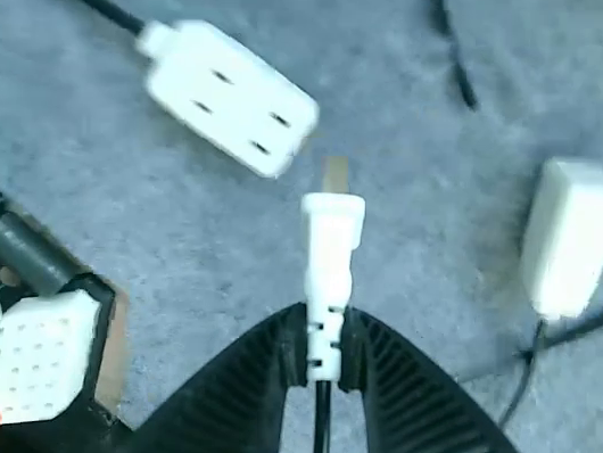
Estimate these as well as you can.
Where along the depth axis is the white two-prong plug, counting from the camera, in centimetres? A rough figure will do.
13
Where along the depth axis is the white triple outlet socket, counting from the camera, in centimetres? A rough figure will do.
17
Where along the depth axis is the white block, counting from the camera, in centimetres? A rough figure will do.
17
